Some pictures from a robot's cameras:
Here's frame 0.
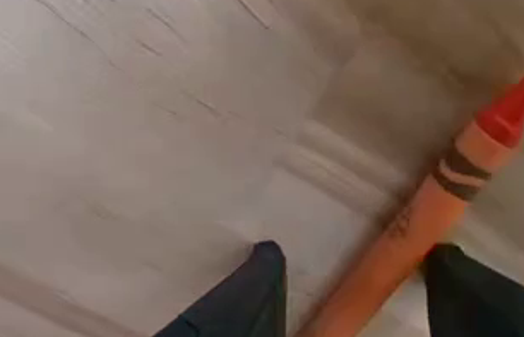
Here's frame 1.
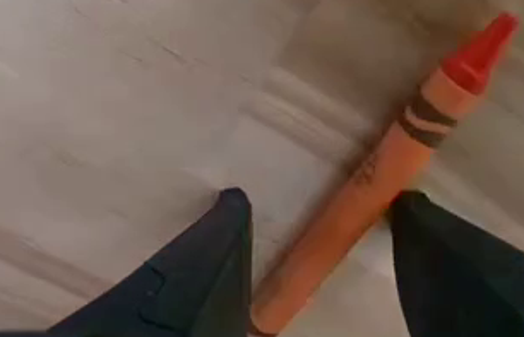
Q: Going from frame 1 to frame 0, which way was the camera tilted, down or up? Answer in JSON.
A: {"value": "up"}
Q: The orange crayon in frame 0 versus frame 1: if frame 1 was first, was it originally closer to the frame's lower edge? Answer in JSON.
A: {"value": "no"}
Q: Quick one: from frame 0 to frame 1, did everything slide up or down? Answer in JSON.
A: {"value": "up"}
